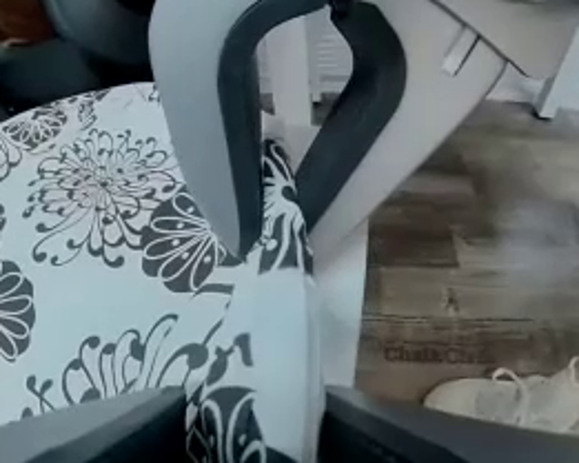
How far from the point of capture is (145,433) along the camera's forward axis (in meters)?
0.063

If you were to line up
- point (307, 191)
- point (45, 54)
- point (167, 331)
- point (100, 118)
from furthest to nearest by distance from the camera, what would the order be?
point (45, 54)
point (100, 118)
point (167, 331)
point (307, 191)

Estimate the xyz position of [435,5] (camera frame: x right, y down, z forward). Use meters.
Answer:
(0.041, -0.059, 0.077)

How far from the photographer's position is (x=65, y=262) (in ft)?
0.551

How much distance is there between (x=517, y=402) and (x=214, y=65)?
549mm

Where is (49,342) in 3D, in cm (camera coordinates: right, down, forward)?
(-11.9, 5.8, 13.8)

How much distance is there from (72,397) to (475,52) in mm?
199

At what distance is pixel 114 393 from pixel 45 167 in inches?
7.62

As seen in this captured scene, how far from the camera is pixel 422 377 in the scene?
51.8 cm

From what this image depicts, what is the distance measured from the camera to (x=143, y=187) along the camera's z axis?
0.201m

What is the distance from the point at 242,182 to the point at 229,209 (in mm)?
10

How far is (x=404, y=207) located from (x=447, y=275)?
18.1 centimetres

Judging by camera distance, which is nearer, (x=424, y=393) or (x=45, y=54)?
(x=45, y=54)

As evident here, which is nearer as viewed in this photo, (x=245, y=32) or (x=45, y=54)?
(x=245, y=32)

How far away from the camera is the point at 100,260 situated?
6.60 inches

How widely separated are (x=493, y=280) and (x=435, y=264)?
0.387 feet

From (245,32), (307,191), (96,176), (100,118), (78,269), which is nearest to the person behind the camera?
(245,32)

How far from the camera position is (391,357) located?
21.34 inches

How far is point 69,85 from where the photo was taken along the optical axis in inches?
14.78

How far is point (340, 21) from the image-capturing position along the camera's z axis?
8.5 cm

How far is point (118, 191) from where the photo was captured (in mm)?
201

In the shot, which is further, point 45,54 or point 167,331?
point 45,54

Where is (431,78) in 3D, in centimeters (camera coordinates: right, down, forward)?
(4.0, -4.2, 8.6)
